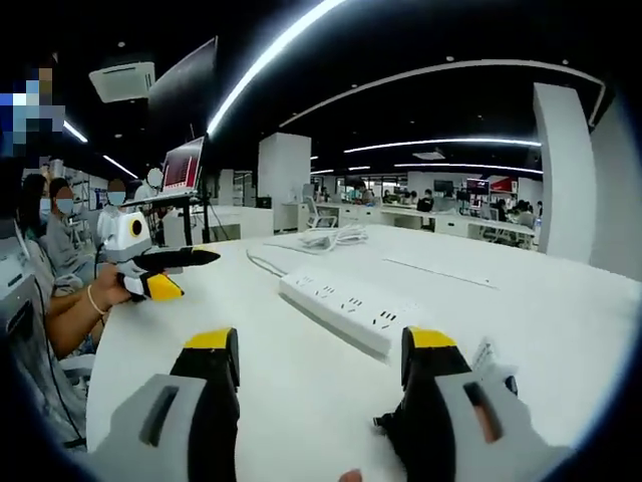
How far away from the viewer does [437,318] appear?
0.791 feet

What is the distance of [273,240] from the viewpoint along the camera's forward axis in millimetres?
710

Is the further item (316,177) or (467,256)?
(316,177)

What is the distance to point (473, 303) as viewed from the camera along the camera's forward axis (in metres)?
0.264

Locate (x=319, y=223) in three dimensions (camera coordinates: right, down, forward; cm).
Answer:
(-0.7, -25.3, 332.7)

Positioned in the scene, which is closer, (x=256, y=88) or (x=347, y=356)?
(x=347, y=356)

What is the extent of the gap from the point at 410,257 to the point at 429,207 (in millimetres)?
2776

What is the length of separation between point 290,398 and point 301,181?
5.058 metres

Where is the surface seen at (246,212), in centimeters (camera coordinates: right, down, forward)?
(-78.0, -28.8, 214.0)

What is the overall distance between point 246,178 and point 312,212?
3018mm

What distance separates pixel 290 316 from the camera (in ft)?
0.872

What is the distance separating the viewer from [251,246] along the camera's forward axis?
624 mm

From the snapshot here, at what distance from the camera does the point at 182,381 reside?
5.2 centimetres

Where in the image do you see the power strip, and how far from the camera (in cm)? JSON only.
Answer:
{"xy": [346, 305], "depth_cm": 24.2}

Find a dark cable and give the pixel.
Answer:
[399, 426]

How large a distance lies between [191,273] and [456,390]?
1.503 feet

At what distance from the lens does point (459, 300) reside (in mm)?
281

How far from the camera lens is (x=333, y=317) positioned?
0.789 feet

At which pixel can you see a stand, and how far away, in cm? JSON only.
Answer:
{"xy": [207, 217], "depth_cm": 162.6}
